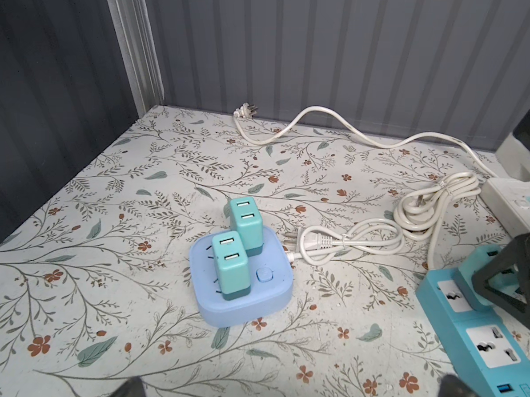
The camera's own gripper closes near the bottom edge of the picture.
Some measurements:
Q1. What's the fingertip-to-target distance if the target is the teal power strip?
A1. Roughly 24.2 cm

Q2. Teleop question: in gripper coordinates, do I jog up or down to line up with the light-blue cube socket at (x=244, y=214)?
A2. Down

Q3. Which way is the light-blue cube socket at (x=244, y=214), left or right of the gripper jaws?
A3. Left

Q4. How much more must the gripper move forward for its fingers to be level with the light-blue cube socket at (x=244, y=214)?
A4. Roughly 20.4 cm

